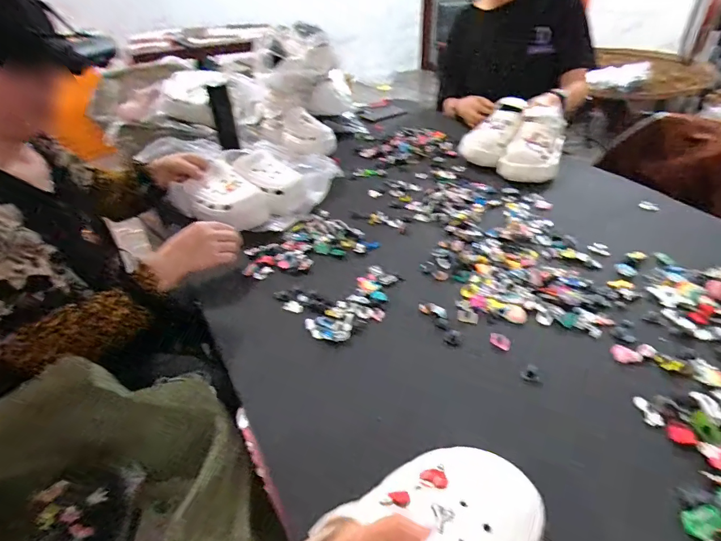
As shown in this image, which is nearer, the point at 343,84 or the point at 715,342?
the point at 715,342

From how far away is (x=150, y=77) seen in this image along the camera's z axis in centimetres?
129.8

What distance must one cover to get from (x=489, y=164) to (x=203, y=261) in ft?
2.332

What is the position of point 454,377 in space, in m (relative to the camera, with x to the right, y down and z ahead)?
(0.129, 0.147, 0.562)

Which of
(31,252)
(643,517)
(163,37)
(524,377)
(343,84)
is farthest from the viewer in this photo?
(163,37)

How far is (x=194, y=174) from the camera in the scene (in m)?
0.853

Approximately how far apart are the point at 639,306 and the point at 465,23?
3.442 feet

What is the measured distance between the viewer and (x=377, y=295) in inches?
26.18

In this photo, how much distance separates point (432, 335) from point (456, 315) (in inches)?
2.16

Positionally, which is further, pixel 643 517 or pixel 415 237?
pixel 415 237

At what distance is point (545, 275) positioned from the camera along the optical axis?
679 mm

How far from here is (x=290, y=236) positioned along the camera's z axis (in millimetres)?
799

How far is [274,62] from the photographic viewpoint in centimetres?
105.3

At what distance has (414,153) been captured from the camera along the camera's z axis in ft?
3.658

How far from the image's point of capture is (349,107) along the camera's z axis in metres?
1.251

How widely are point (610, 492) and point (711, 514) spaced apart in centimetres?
8.3

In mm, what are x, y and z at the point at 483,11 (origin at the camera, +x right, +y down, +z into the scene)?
(367, -773, 1222)

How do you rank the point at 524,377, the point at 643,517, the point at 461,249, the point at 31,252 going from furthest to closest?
the point at 461,249 → the point at 31,252 → the point at 524,377 → the point at 643,517

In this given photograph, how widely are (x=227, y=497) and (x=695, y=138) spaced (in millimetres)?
1532

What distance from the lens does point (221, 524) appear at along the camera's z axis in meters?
0.510

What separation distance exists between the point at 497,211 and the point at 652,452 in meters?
0.522

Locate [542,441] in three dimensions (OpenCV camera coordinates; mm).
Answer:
(221, 207, 496)

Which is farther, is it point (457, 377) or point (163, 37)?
point (163, 37)
